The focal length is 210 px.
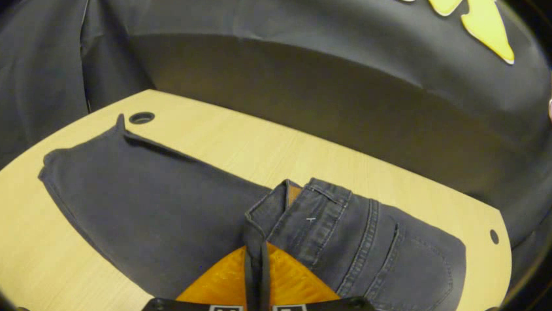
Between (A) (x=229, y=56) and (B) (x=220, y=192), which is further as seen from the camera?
(A) (x=229, y=56)

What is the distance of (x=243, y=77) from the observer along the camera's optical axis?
35.8 centimetres

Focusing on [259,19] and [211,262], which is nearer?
[211,262]

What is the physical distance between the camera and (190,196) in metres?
0.215

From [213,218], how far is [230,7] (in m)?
0.356

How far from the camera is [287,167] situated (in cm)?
32.2

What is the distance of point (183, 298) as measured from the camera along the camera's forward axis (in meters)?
0.068

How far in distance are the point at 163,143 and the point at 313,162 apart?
0.820 feet

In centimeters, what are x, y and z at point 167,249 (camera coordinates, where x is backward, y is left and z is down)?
(-15.7, 9.9, 9.9)

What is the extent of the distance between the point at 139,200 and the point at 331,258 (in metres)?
0.211

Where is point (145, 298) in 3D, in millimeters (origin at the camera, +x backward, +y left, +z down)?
(-111, 108, 139)

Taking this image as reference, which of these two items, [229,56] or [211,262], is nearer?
[211,262]

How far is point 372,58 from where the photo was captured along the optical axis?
10.61 inches

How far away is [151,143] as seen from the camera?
26.2cm

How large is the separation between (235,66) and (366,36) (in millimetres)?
233

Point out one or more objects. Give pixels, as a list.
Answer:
- wooden table (25, 249)

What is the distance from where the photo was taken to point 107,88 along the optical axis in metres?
0.401

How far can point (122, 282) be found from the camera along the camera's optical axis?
115 mm
